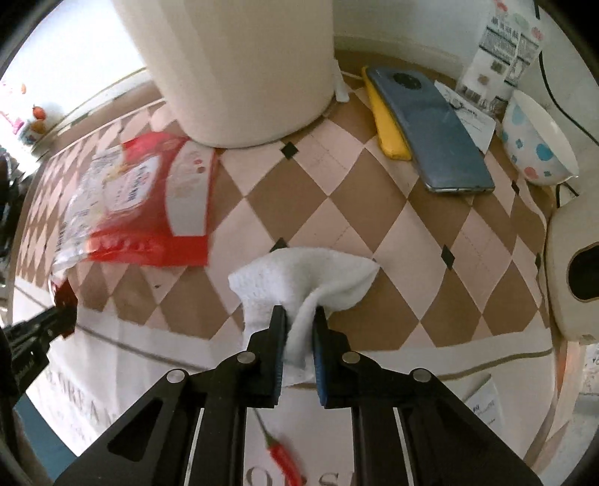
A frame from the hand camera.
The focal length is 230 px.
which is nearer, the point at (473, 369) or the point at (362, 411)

the point at (362, 411)

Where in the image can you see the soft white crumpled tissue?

(303, 277)

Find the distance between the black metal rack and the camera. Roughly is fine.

no black metal rack in this image

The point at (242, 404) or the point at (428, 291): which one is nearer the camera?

the point at (242, 404)

